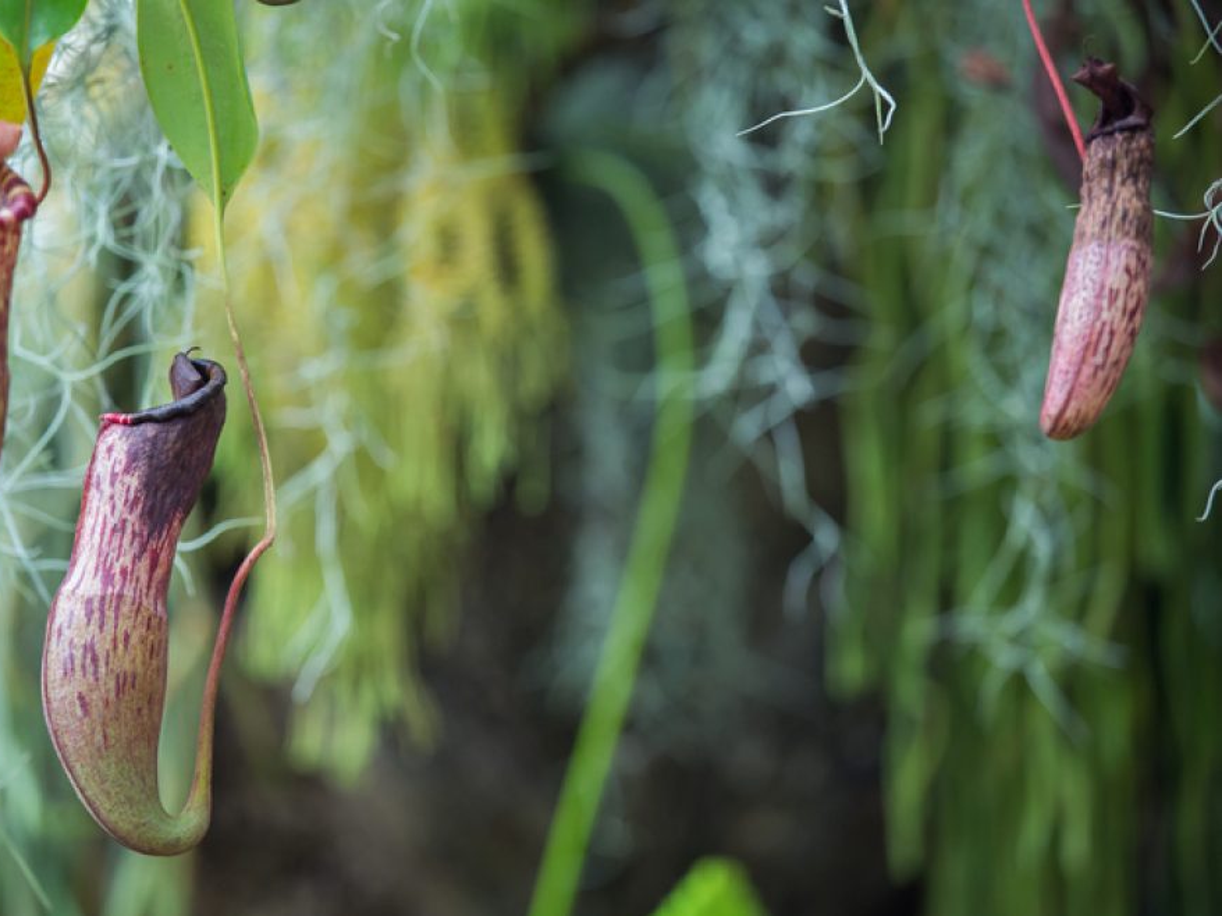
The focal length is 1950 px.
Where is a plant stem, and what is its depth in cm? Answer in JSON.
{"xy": [262, 540], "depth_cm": 55.3}
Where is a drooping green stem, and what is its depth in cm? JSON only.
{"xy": [35, 128], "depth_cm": 55.8}
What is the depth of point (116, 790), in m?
0.548
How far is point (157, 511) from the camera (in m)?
0.577
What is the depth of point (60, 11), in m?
0.573
